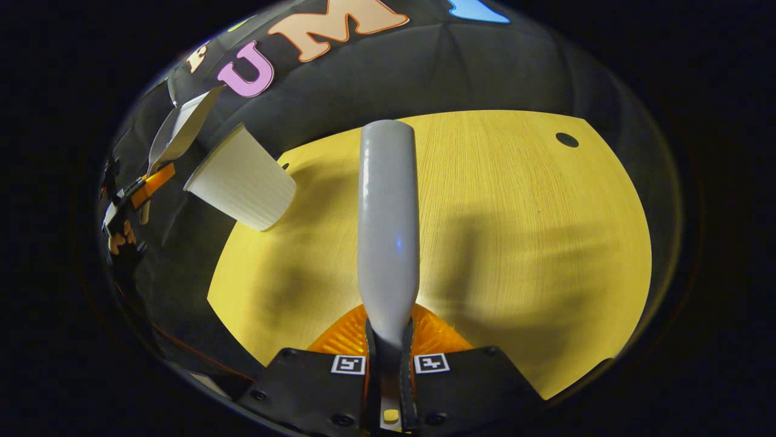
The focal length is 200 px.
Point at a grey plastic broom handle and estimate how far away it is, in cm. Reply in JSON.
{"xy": [388, 219], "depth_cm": 9.8}
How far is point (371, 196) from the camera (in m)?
0.099
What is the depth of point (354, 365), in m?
0.064
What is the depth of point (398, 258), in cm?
9.7
